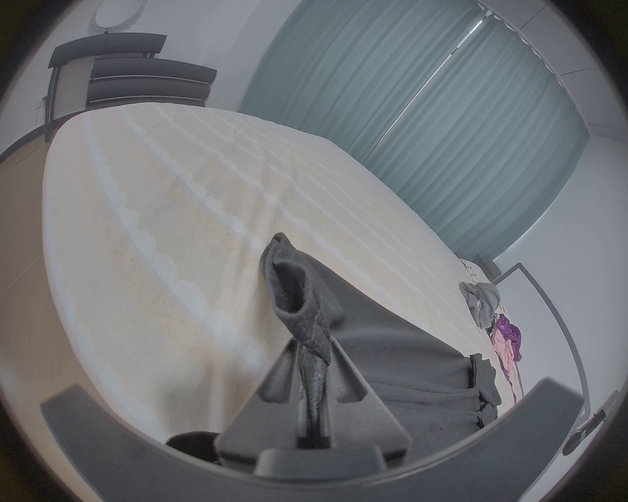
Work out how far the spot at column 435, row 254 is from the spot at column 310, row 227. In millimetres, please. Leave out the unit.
626
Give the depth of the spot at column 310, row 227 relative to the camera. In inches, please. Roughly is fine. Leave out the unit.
9
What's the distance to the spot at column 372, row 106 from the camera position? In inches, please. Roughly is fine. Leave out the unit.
48
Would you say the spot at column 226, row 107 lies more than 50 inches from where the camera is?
yes
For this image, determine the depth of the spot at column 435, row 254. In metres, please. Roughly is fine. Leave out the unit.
0.60
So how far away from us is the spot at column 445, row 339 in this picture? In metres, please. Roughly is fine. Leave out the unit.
0.23
